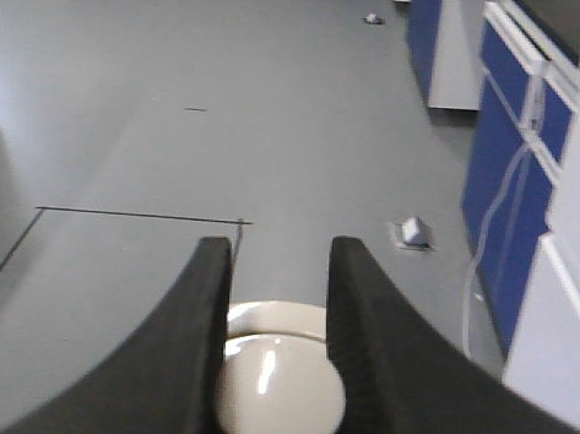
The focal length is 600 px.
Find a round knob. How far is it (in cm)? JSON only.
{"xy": [281, 396], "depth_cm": 7.9}
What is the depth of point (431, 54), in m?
2.201
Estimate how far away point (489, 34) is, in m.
1.401
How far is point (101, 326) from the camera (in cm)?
138.0
